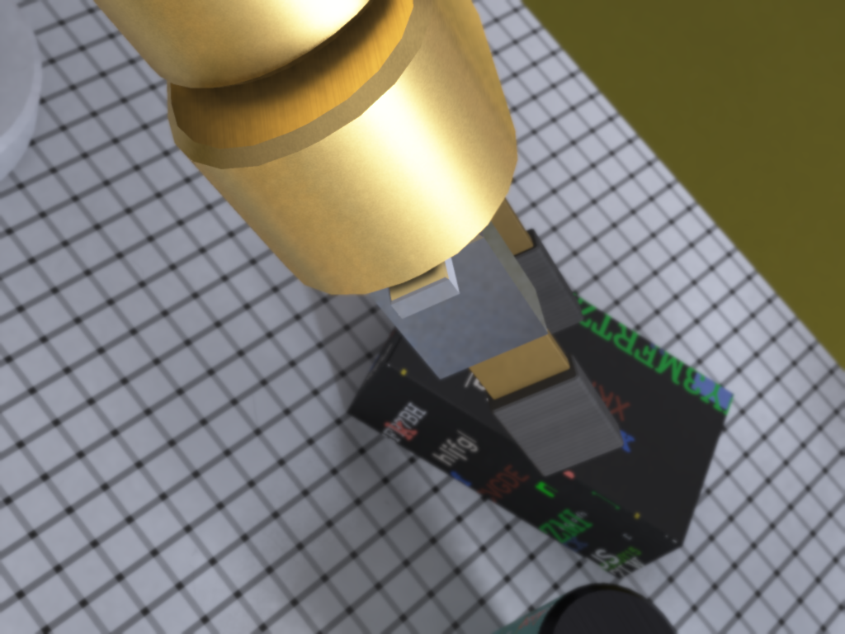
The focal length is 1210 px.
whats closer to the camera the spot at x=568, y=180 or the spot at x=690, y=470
The spot at x=690, y=470.
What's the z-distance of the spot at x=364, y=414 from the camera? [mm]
Approx. 589 millimetres.
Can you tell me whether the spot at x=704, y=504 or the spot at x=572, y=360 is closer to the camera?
The spot at x=572, y=360.
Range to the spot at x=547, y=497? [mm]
Approx. 575 millimetres.
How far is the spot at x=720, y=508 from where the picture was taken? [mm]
Approx. 649 millimetres.
